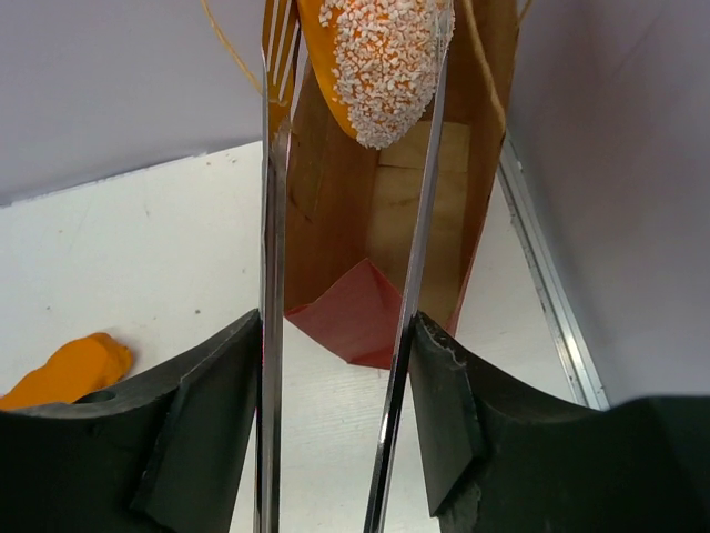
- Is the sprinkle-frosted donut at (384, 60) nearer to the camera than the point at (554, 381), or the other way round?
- the sprinkle-frosted donut at (384, 60)
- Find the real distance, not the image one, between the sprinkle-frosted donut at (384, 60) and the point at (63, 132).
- 52.4 cm
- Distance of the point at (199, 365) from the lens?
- 9.4 cm
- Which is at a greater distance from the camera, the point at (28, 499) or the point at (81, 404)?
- the point at (81, 404)
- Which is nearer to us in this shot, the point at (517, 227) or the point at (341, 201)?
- the point at (341, 201)
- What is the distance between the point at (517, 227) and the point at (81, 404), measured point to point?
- 50.5 cm
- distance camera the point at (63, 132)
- 51.3 cm
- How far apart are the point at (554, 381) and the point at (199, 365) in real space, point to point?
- 43.6 cm
